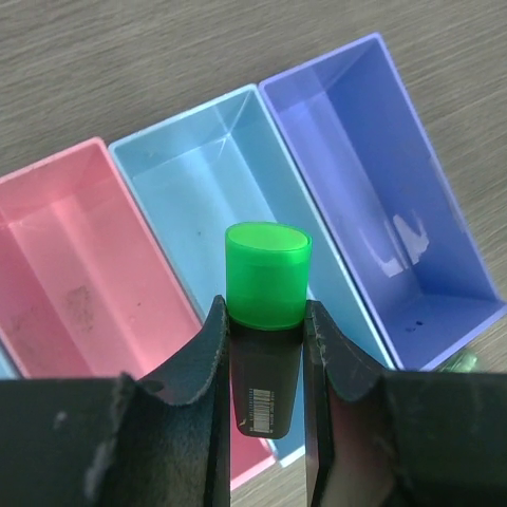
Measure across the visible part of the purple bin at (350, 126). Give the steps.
True size: about 16.6 cm
Opposite edges: (318, 58), (455, 351)
Size in the image = sqrt((455 - 318)^2 + (351 - 58)^2) = 323 px
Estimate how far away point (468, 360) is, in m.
0.30
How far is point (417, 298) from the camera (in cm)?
29.2
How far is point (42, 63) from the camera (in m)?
0.24
